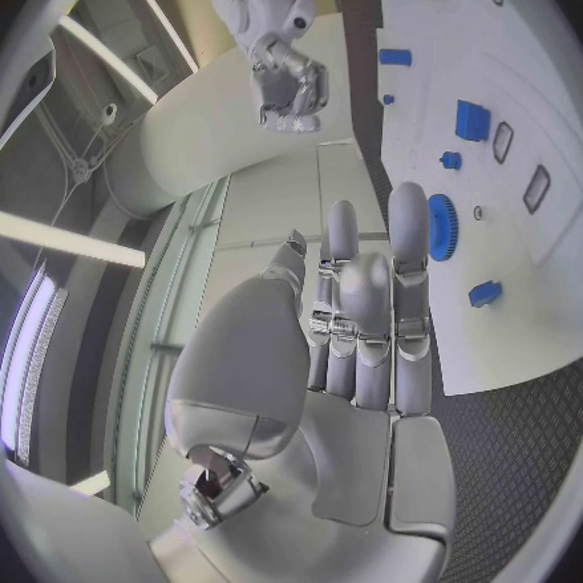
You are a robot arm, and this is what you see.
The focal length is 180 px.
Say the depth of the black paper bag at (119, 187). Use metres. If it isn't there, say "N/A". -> N/A
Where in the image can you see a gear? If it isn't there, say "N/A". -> (441, 226)
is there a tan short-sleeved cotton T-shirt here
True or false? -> false
